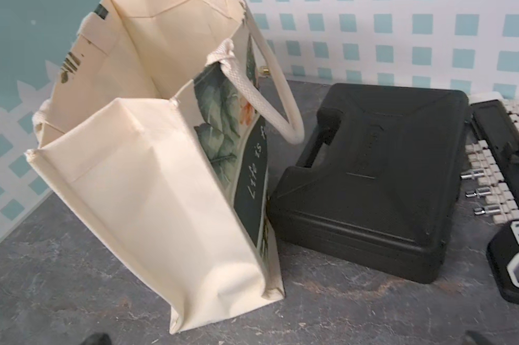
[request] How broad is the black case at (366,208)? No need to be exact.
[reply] 19 centimeters
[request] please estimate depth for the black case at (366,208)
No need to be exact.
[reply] 36 centimeters
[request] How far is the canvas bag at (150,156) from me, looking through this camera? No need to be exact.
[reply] 28 centimeters
